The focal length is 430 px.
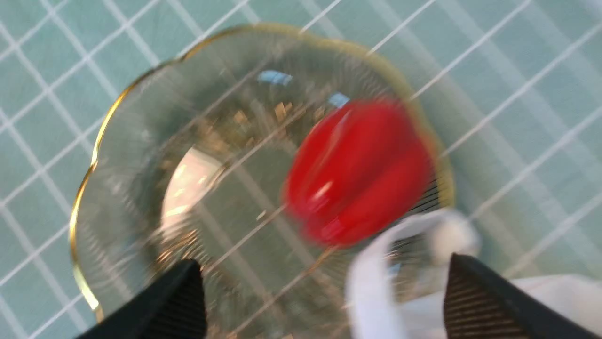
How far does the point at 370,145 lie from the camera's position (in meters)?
0.251

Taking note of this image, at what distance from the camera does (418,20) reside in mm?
293

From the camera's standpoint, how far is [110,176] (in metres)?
0.277

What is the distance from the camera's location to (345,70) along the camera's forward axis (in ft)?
0.951

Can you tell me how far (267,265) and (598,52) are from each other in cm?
26.4

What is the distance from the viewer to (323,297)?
0.268 m

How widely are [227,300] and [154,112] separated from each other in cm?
13.1

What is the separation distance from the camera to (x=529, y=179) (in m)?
0.283

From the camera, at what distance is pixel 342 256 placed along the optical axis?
270 millimetres

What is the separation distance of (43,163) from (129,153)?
0.189 feet

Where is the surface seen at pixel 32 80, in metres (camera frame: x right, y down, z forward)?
(-0.178, -0.062, 0.285)

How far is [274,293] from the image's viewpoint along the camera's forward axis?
0.879 ft

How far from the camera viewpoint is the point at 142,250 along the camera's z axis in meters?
0.271

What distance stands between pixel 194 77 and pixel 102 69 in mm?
62

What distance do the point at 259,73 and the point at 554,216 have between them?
217 mm

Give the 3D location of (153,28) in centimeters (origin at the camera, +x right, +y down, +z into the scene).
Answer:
(-10.0, -9.9, 29.1)

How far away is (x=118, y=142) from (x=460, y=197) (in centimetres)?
22.7

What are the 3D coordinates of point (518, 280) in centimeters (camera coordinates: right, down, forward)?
(5.4, 2.6, 10.5)
